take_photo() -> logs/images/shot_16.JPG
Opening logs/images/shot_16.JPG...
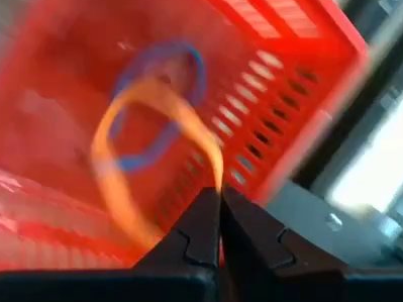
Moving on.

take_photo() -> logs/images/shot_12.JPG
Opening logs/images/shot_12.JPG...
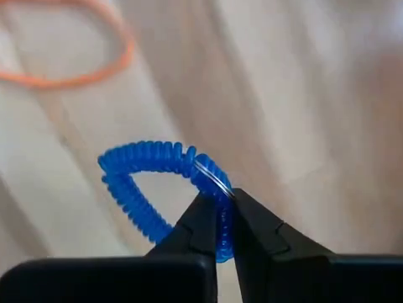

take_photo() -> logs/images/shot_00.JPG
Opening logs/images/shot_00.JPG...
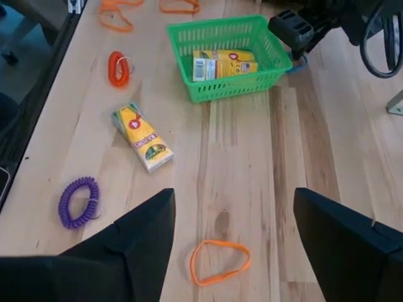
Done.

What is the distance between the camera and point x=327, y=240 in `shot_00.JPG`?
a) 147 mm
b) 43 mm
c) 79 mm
c
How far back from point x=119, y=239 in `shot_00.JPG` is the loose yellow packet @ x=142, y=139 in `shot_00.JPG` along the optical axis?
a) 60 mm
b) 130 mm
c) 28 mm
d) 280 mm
d
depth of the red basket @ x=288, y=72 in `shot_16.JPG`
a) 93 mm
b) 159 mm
b
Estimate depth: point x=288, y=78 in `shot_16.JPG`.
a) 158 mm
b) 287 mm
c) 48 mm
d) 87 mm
a
